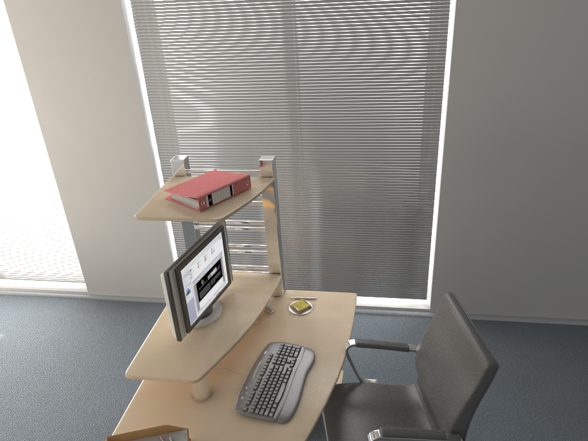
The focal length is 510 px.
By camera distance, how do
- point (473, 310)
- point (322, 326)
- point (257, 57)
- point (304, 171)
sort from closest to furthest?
point (322, 326) → point (257, 57) → point (304, 171) → point (473, 310)

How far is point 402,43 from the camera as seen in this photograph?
3.07 m

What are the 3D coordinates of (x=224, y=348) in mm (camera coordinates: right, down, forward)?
(-316, 586, 2325)

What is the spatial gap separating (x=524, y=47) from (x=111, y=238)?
124 inches

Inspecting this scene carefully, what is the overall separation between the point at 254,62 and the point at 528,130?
1760 mm

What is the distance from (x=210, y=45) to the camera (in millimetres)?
3249

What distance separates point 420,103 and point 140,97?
72.6 inches

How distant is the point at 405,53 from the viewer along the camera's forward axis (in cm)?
309

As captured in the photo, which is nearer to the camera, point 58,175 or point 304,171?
point 304,171

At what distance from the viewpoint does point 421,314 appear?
384 centimetres

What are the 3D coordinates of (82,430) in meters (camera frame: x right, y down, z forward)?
(-1.27, 1.27, 3.06)

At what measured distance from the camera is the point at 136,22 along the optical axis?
3260mm

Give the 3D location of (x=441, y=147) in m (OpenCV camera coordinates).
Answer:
(0.98, -0.49, 3.39)

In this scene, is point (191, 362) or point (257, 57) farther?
point (257, 57)

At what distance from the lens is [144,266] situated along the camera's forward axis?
13.4ft

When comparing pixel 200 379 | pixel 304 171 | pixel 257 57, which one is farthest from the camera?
pixel 304 171

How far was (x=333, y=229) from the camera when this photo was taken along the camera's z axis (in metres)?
3.73

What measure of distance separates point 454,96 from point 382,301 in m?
1.65

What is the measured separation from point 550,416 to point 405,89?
213cm

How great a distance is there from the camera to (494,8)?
112 inches

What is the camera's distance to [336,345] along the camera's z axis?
8.32ft

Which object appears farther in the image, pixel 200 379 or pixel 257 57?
pixel 257 57

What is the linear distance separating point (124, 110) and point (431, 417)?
2.69 meters
